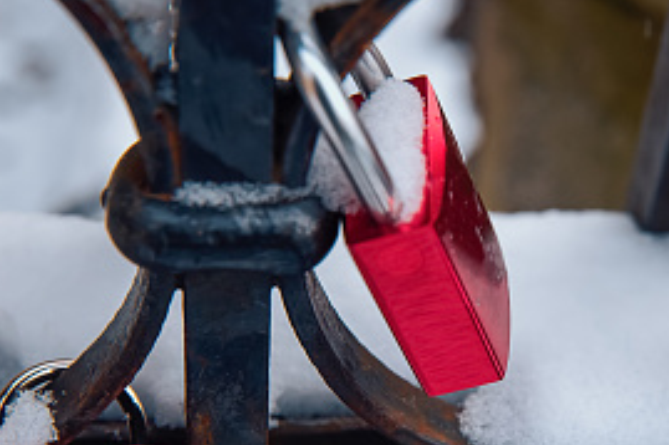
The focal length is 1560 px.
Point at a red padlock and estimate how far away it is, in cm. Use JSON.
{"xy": [424, 244], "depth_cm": 27.1}
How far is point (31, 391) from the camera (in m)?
0.308
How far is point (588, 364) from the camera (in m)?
0.349
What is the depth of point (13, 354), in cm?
33.8
